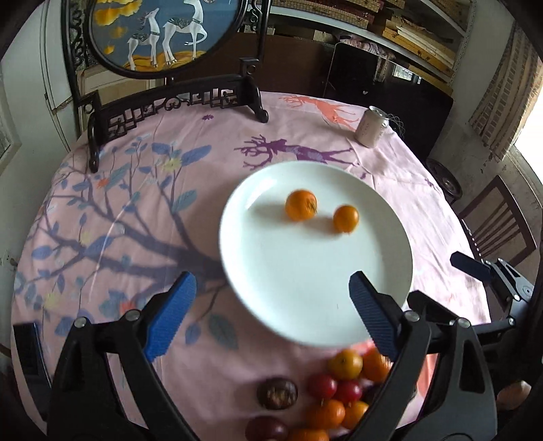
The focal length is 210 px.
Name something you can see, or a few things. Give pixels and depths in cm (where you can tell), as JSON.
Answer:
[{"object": "black stand", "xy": [163, 34]}, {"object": "wooden chair", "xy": [495, 217]}, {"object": "white plate", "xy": [305, 271], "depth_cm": 23.5}]

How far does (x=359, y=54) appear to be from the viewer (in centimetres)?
76.3

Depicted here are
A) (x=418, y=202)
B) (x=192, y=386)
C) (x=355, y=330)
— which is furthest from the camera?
(x=418, y=202)

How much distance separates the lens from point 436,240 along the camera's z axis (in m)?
0.299

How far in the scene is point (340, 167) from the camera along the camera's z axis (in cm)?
36.1

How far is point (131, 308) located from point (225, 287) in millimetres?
115

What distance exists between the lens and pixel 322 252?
0.253 meters

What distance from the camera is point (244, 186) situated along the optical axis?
258 mm

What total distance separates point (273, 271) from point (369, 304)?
0.152 m

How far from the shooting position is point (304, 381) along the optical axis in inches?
6.43

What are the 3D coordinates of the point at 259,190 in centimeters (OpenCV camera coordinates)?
(-1.6, -3.3, 27.4)

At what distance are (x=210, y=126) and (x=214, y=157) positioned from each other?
113mm

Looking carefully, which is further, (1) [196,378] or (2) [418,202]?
(2) [418,202]

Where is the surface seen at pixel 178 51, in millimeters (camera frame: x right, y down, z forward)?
(-174, -306, 270)

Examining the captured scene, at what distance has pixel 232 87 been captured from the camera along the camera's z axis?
0.394m

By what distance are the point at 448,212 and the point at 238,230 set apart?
452 millimetres

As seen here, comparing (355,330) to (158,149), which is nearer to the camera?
(355,330)

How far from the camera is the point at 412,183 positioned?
379 mm
